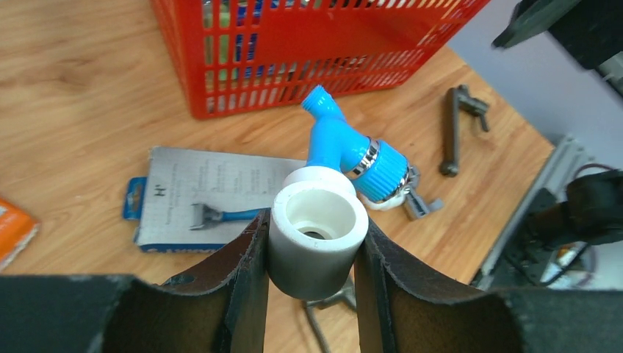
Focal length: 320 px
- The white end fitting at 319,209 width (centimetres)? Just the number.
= 3
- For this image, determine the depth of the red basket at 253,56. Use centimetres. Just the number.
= 34
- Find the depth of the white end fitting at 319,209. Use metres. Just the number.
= 0.12
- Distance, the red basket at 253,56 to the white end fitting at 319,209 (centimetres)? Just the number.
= 27
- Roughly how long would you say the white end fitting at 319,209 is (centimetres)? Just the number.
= 5
